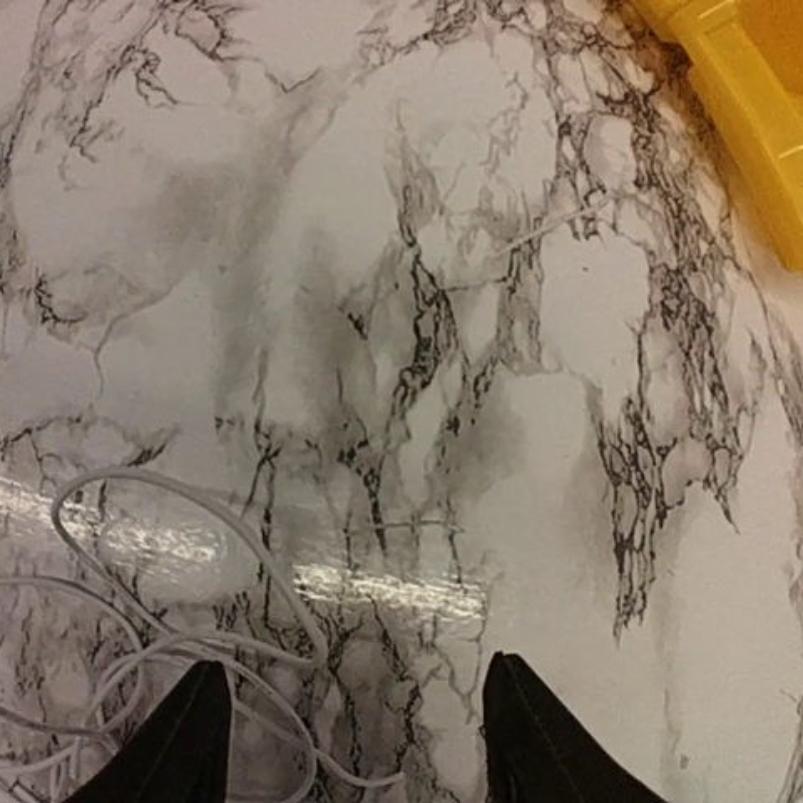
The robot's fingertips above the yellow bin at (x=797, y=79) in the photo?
no
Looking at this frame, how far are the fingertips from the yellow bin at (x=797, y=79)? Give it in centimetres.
approx. 34.8 centimetres
